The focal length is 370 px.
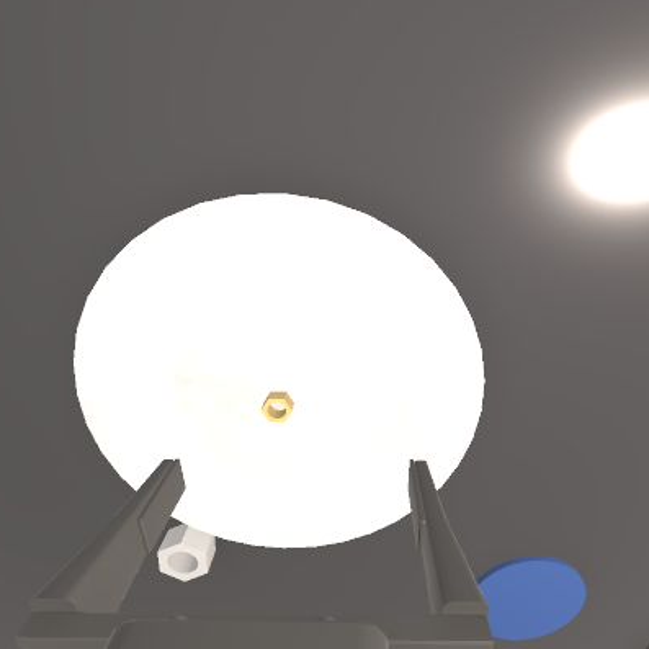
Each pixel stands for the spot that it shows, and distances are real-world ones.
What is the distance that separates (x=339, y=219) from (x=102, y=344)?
145mm

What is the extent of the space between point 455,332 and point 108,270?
0.182 metres

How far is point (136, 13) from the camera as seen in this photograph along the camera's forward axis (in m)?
0.166

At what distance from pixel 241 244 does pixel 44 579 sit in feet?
1.007

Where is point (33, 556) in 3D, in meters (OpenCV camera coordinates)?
(-0.207, 0.166, 0.301)

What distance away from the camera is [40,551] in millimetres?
299

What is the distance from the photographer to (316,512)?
0.257m

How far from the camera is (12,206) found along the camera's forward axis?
0.203m

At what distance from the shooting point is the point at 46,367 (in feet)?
0.784

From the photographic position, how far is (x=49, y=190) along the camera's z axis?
0.199 metres

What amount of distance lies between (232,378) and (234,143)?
12.9 centimetres

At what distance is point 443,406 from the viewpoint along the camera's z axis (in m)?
0.220

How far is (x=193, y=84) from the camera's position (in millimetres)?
175

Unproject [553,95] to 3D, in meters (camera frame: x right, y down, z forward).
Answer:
(0.111, -0.110, 0.164)
